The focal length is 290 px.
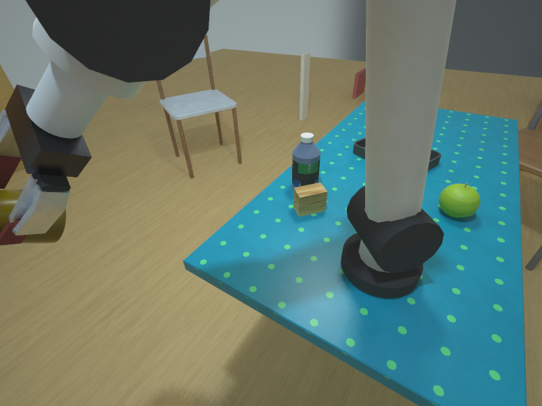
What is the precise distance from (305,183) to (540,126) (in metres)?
2.010

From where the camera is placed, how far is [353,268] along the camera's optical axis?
0.498 m

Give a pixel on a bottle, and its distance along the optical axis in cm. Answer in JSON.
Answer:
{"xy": [305, 162], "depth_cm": 68.3}

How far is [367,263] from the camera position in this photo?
0.501 meters

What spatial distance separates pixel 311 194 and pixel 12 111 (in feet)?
1.642

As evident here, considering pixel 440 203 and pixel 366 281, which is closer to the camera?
pixel 366 281

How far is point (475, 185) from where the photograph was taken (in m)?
0.742

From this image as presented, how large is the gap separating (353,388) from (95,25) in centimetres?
115.9

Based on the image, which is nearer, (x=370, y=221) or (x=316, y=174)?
(x=370, y=221)

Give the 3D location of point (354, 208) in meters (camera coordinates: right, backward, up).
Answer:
(0.141, -0.489, -0.009)

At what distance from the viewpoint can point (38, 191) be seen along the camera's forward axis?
0.848 ft

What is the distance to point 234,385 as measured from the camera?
100.3cm

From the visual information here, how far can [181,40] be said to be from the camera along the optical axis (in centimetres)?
19.0

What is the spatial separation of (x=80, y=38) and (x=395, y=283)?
49.2 centimetres

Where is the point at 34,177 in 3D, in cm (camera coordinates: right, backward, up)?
(-21.4, -26.3, 2.3)

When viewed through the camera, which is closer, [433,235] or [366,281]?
[433,235]

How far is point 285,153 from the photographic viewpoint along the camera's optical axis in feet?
7.624

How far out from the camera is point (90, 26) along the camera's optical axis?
0.176 metres

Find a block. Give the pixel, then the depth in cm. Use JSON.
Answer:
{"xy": [309, 199], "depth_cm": 64.4}
